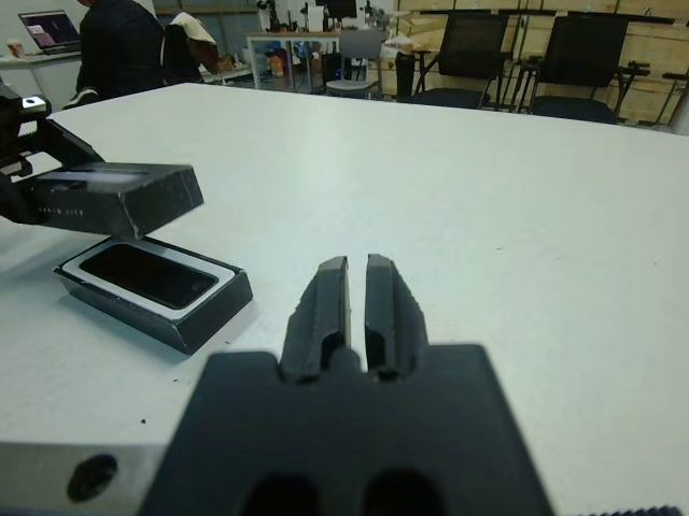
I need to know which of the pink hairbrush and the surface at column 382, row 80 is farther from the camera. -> I can't answer that: there isn't a pink hairbrush in the photo.
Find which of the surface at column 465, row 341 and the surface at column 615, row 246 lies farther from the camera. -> the surface at column 615, row 246
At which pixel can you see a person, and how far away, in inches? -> column 117, row 48, 55 inches
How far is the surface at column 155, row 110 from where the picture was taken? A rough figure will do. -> 23 inches
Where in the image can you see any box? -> column 205, row 312
